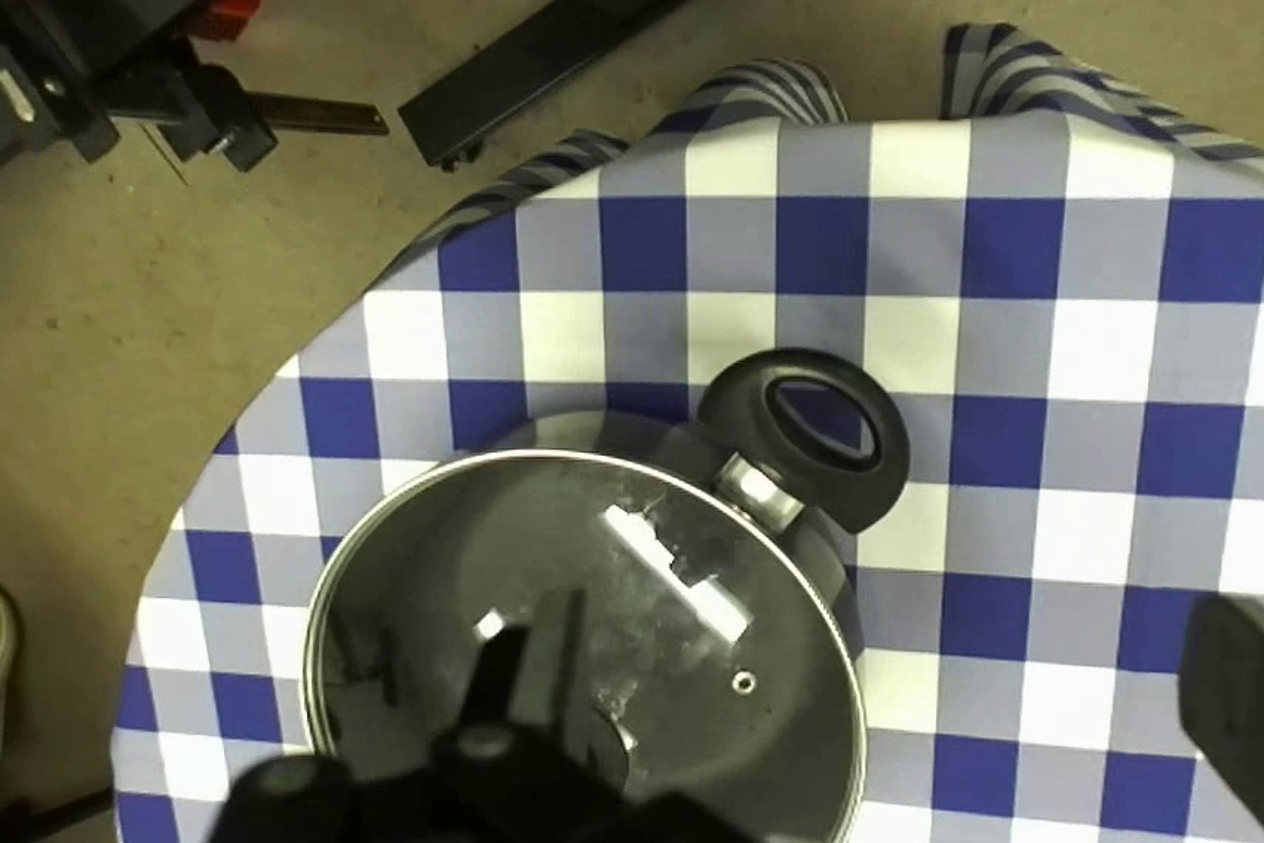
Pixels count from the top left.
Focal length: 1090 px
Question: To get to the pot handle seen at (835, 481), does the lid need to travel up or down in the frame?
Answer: Up.

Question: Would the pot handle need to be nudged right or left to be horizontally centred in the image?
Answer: Left.

